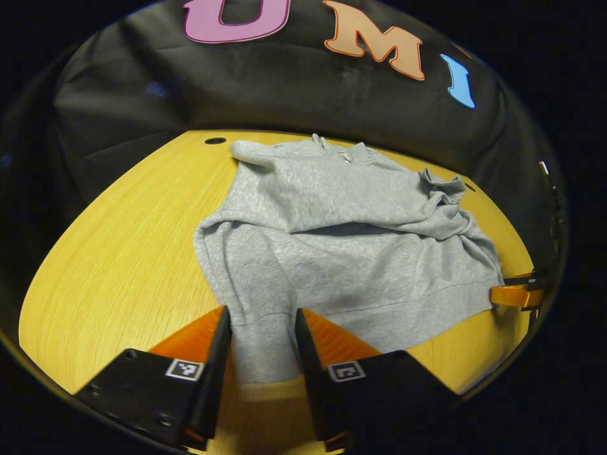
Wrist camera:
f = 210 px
So which is further, the spot at pixel (348, 237) or the spot at pixel (406, 190)?

spot at pixel (406, 190)

So which is further, the bench at (126, 252) or the spot at pixel (345, 120)?

spot at pixel (345, 120)

So which is further, the grey fleece sweatshirt at (341, 252) or the spot at pixel (179, 324)?

grey fleece sweatshirt at (341, 252)

So which is further, the spot at pixel (122, 205) or the spot at pixel (166, 117)?

spot at pixel (166, 117)

